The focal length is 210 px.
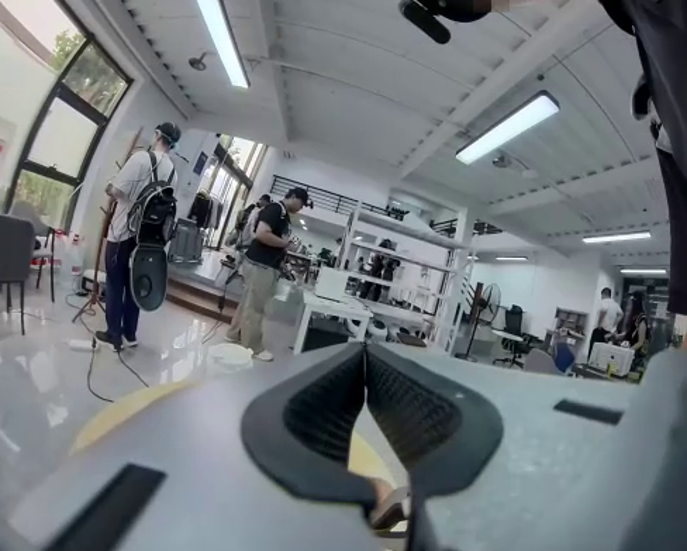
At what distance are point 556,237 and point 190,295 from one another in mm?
7109

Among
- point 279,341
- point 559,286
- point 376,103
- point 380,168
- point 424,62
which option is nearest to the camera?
point 424,62

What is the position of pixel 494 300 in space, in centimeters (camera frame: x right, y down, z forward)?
(264.9, 52.9, 327.0)

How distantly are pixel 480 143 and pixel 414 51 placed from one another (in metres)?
1.035

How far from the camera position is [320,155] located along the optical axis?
3.187 metres

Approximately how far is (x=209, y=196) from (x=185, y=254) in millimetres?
1585

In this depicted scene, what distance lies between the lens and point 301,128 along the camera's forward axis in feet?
9.337

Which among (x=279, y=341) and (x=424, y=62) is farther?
(x=279, y=341)

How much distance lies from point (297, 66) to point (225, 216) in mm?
5400

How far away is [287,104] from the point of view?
229.1 cm

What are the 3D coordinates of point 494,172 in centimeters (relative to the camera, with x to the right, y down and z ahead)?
(224.5, -147.3, 246.2)

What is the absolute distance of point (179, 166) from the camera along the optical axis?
3081 millimetres

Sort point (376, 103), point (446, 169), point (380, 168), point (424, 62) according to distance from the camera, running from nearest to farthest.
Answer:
1. point (424, 62)
2. point (376, 103)
3. point (446, 169)
4. point (380, 168)

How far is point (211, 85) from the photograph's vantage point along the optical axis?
2016mm

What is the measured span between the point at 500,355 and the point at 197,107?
7.314 m

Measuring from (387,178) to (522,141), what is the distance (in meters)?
2.135

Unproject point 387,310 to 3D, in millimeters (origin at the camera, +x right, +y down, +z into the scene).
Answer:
(603, 494, 2906)

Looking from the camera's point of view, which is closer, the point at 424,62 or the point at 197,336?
the point at 424,62

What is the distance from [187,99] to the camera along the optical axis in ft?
7.761

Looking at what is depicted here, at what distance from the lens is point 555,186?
1.919 m

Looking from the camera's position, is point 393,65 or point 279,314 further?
point 279,314

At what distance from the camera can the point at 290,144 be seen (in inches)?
121.15

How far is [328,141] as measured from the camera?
10.066 feet
